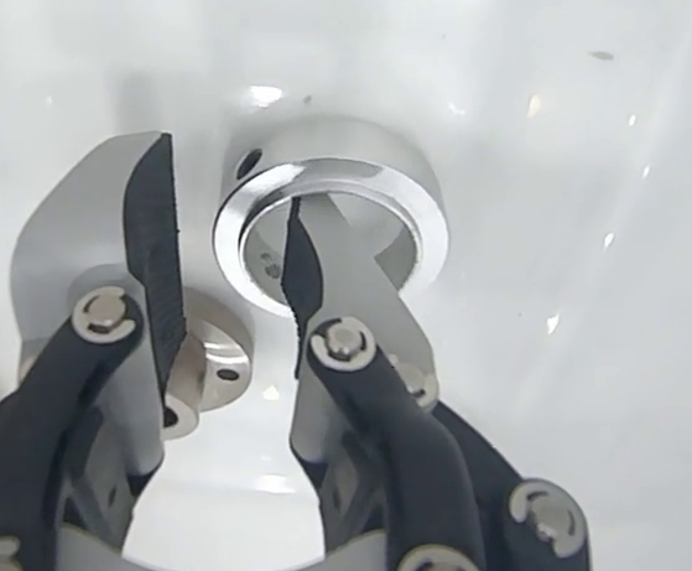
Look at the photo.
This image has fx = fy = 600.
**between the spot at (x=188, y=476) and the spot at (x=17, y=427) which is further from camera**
The spot at (x=188, y=476)

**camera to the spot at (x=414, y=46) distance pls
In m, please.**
~0.110 m

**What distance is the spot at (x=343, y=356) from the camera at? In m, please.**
~0.090 m

